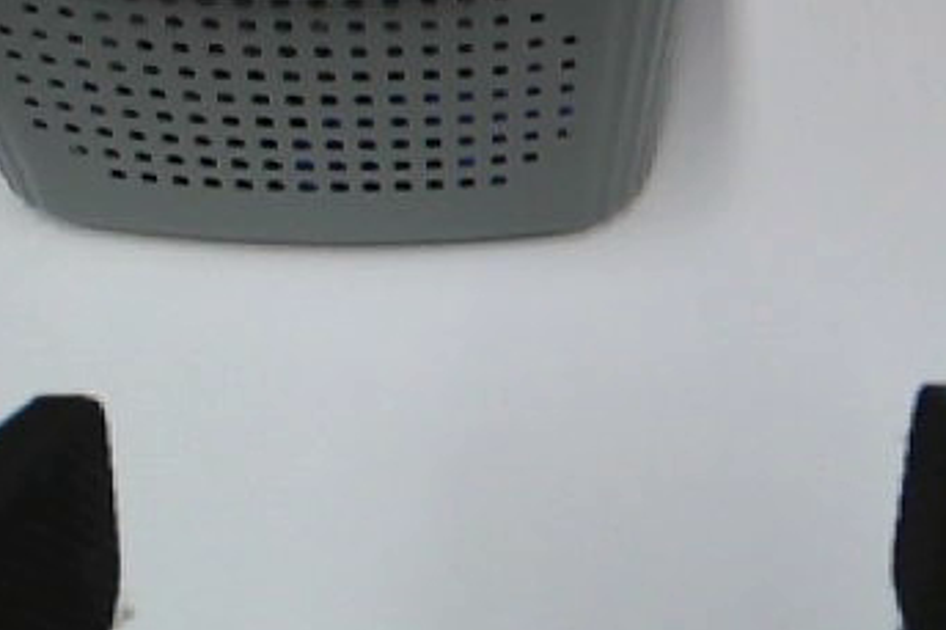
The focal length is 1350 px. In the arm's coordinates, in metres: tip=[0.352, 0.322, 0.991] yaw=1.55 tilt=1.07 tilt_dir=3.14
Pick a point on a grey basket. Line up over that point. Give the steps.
Grey basket: pixel (317, 94)
Spot straight below the gripper: below the image
Error right in the image: about -0.054 m
Error up in the image: about 0.215 m
Image right, in the arm's axes = (cos(yaw), sin(yaw)) = (cos(1.55), sin(1.55)) = (0.021, 1.000)
Image up, in the arm's axes = (-sin(yaw), cos(yaw)) = (-1.000, 0.021)
Move = error right * image right + error up * image up = -0.054 * (0.021, 1.000) + 0.215 * (-1.000, 0.021) = (-0.216, -0.049) m
New position = tip + move = (0.352, 0.322) + (-0.216, -0.049) = (0.136, 0.273) m
Length of the move = sqrt((-0.216)^2 + (-0.049)^2) = 0.221 m
Already lined up (within 0.02 m)? 0.221 >= 0.02, so no
